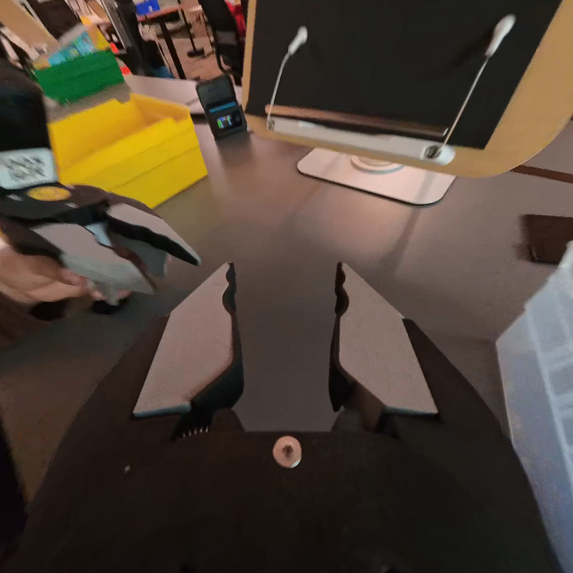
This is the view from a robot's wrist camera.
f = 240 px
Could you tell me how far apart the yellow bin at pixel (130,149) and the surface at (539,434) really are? They're about 48.6 centimeters apart.
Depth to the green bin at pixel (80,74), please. The depth is 89.2 centimeters.
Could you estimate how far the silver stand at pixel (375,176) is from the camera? Roughly 35.6 centimeters from the viewpoint.
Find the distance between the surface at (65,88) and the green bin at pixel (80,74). Roughly 7.7 centimeters in a straight line.
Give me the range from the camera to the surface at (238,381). 7.7 centimeters from the camera.
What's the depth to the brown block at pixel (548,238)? The brown block at pixel (548,238) sits about 25.0 centimeters away.
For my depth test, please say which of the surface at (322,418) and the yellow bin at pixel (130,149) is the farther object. That would be the yellow bin at pixel (130,149).
